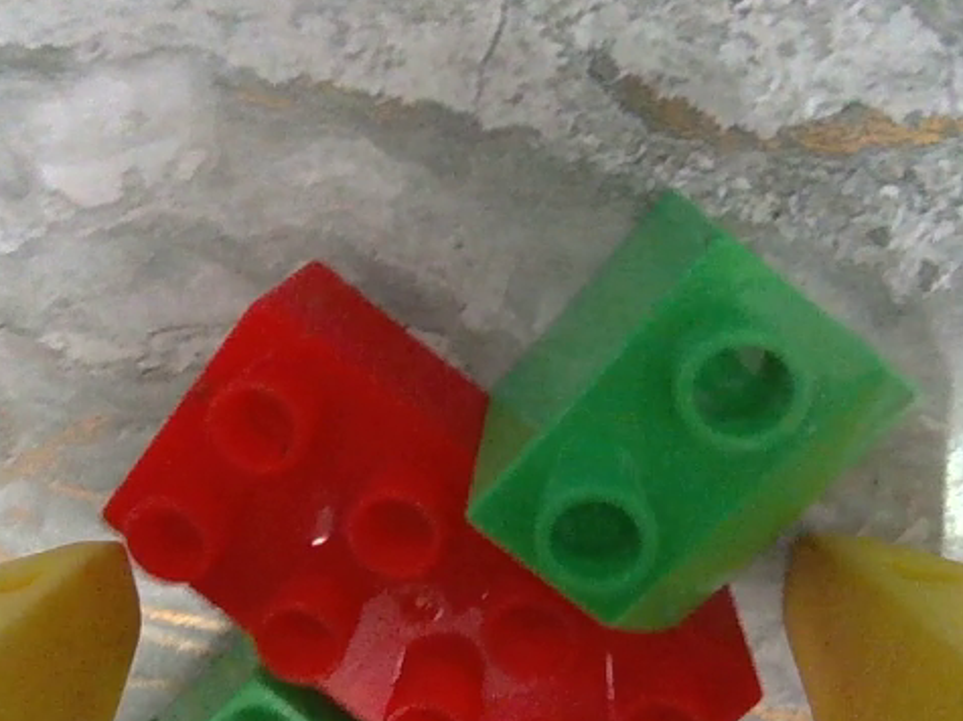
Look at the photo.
[request] Which side of the red lego at pixel [372, 551] needs a block so the green lego at pixel [686, 440] can't slide sideways into it, left or right, from the camera's view?
[reply] right
[request] Which sideways nudge to the red lego at pixel [372, 551] is the risky one with the green lego at pixel [686, 440] nearby, right or left from the camera's view?
[reply] right
